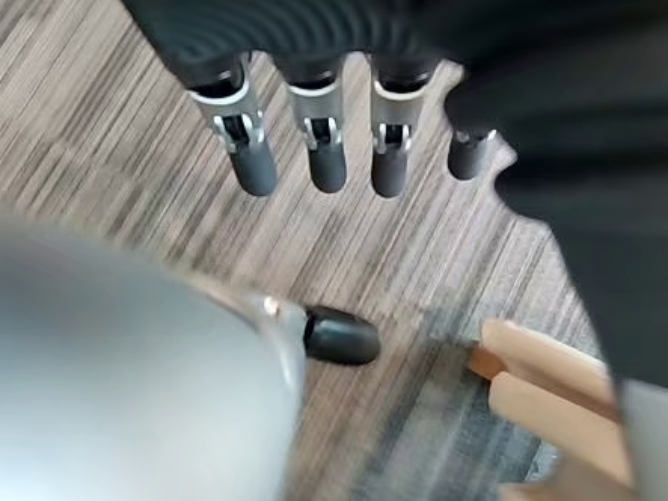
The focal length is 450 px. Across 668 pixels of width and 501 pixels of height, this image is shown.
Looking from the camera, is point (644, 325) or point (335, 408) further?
point (335, 408)

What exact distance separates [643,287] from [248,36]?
76 millimetres

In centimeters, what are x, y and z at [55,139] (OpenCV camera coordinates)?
(-34.2, -13.8, 58.2)

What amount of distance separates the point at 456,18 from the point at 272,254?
539 mm

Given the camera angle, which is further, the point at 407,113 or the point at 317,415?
the point at 317,415

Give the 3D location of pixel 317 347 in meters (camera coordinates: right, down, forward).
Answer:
(-0.019, 0.114, 0.547)

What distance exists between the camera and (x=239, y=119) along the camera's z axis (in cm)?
14.3

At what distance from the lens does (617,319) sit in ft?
0.227

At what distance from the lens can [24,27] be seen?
0.589m

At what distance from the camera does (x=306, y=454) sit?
0.595 meters

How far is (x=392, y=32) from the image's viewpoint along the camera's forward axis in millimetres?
72

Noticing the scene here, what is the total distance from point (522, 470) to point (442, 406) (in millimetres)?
138

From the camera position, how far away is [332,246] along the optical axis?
0.597 meters

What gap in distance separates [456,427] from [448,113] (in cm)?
61.3

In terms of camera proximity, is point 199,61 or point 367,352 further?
point 367,352

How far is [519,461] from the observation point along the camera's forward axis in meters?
0.611

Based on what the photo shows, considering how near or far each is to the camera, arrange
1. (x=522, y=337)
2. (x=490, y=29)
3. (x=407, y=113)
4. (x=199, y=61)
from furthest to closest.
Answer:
(x=522, y=337)
(x=407, y=113)
(x=199, y=61)
(x=490, y=29)

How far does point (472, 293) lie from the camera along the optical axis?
1.998ft

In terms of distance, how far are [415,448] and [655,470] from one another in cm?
56.8

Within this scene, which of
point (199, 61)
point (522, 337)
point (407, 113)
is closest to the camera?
point (199, 61)

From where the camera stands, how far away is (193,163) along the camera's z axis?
0.585 metres

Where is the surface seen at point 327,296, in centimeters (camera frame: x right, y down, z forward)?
(-0.7, 5.9, 59.8)

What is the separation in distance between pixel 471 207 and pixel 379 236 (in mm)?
132
